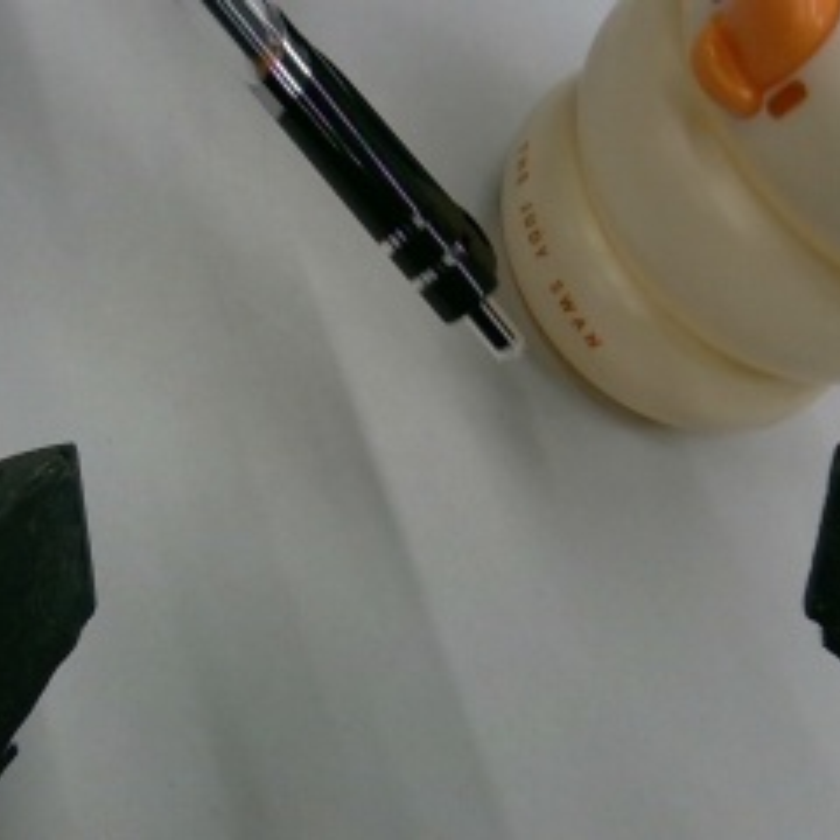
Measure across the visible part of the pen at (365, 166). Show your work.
Physical size ≈ 1.2 cm
Edges: (337, 189), (397, 140)
Size in pixels = √((397 − 337)² + (189 − 140)²) = 77 px
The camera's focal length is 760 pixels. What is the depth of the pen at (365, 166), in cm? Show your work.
Distance from the camera = focal length × physical size ÷ size in pixels = 760 × 1.2 ÷ 77 = 11.8 cm
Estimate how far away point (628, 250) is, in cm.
15.4
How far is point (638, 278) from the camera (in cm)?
15.5
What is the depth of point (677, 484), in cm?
19.1
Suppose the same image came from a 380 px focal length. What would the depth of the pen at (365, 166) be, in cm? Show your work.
Distance from the camera = focal length × physical size ÷ size in pixels = 380 × 1.2 ÷ 77 = 5.9 cm
